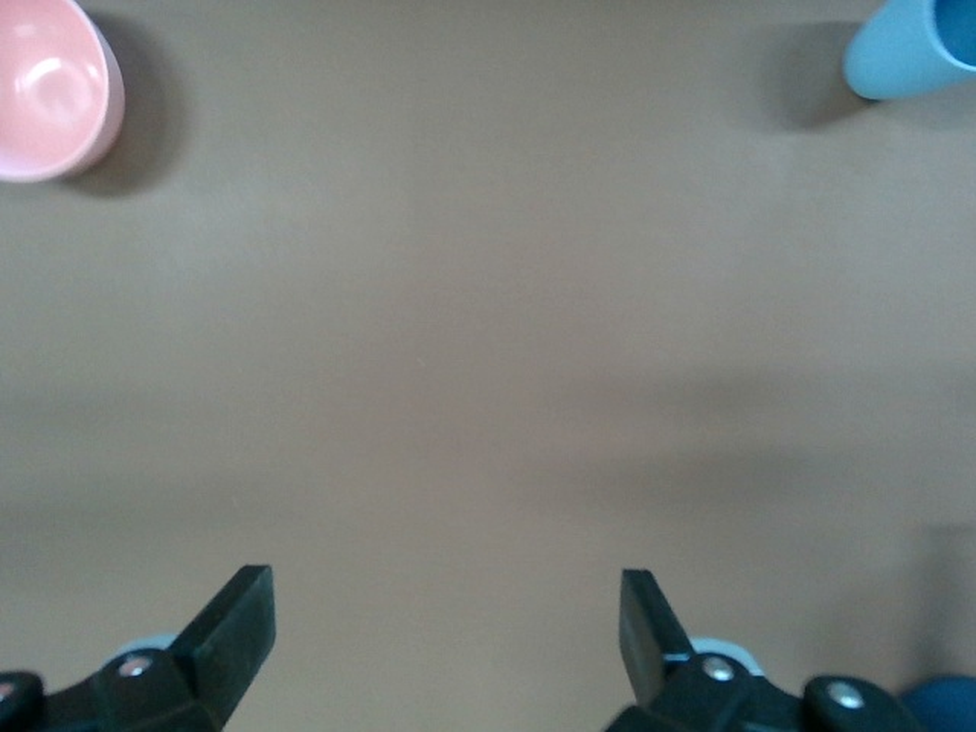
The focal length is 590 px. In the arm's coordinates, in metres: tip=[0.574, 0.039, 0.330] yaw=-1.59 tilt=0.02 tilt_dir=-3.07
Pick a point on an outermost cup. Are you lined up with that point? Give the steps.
Outermost cup: at (912, 49)
Spot straight below the gripper: (474, 385)
Error right in the picture ≈ 0.288 m
Error up in the picture ≈ 0.232 m
Picture right, in the arm's axes = (cos(yaw), sin(yaw)) = (cos(-1.59), sin(-1.59)) = (-0.019, -1.000)
Picture up, in the arm's axes = (-sin(yaw), cos(yaw)) = (1.000, -0.019)
Move = error right · picture right + error up · picture up = 0.288 · (-0.019, -1.000) + 0.232 · (1.000, -0.019) = (0.227, -0.292) m
Target = tip + move = (0.574, 0.039) + (0.227, -0.292) = (0.801, -0.253) m
Distance to move = √(0.227² + (-0.292)²) = 0.370 m
Lined up (within 0.02 m)? 0.370 ≥ 0.02, so no
